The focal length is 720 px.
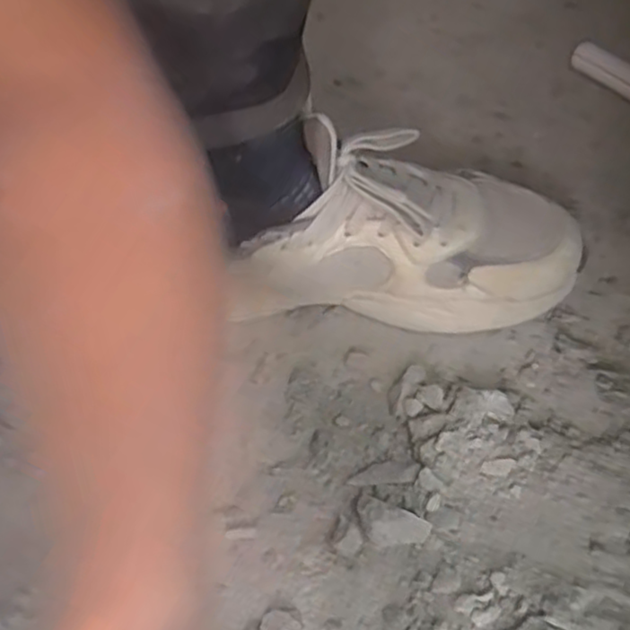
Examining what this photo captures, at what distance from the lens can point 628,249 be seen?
46.4cm

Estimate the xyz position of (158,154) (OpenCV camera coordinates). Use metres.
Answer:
(-0.052, -0.057, 0.275)

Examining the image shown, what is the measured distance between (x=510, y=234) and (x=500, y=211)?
0.019 meters

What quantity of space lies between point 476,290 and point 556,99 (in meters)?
0.266

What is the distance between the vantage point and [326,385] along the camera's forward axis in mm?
452

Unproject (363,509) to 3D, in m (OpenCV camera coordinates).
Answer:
(0.028, 0.102, 0.374)

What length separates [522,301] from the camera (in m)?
0.423

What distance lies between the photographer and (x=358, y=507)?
37.7 centimetres

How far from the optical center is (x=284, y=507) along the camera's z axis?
0.398 meters

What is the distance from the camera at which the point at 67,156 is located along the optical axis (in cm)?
27.1

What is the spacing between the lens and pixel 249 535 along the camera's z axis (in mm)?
391

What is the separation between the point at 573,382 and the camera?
405 millimetres

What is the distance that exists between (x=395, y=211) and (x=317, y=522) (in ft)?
0.576

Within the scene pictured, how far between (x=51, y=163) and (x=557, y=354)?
0.288m

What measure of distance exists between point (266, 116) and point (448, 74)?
0.352 meters

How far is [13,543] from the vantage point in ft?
1.403

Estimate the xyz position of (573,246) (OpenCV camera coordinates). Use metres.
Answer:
(0.160, -0.042, 0.417)
